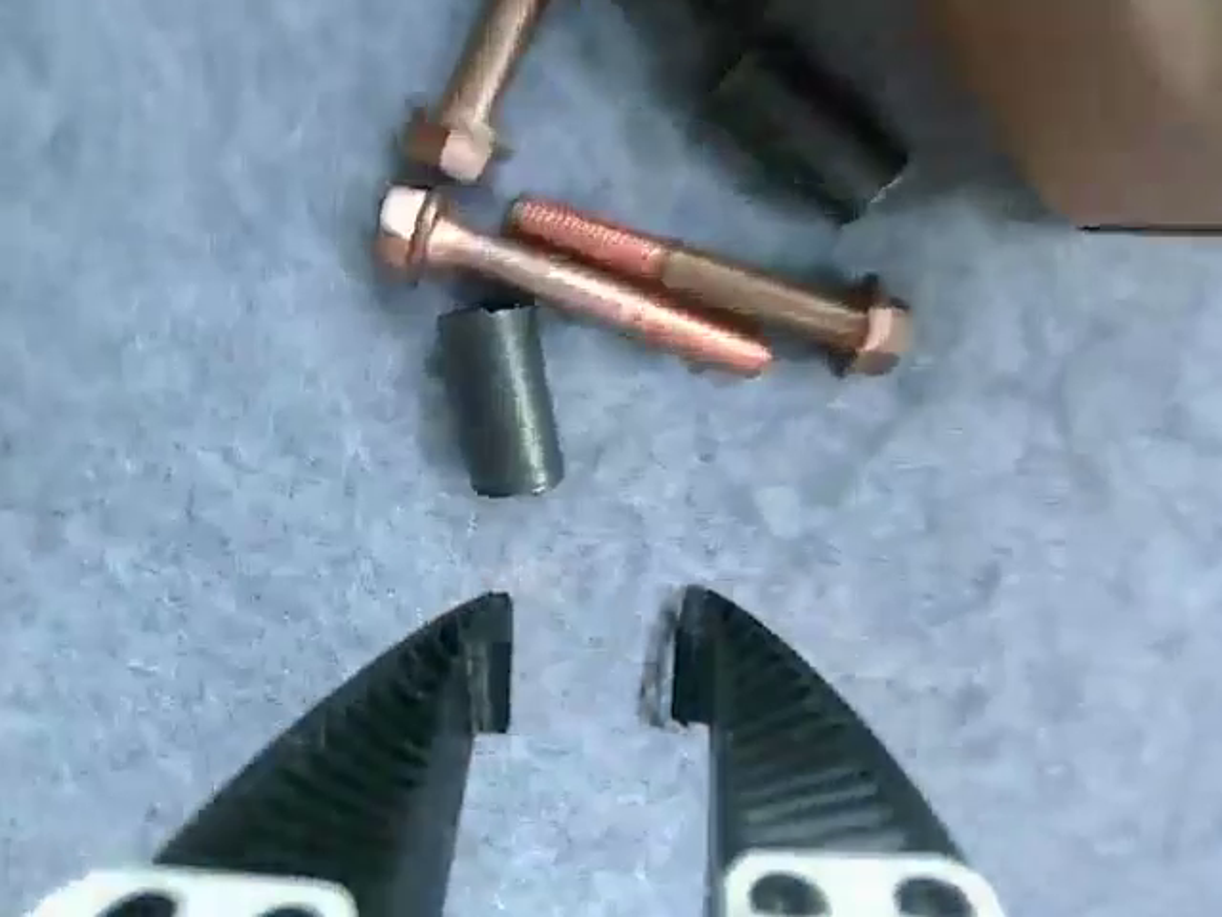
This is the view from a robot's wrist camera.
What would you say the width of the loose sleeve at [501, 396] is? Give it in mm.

18 millimeters

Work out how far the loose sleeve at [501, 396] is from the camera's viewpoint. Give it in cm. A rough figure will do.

17 centimeters

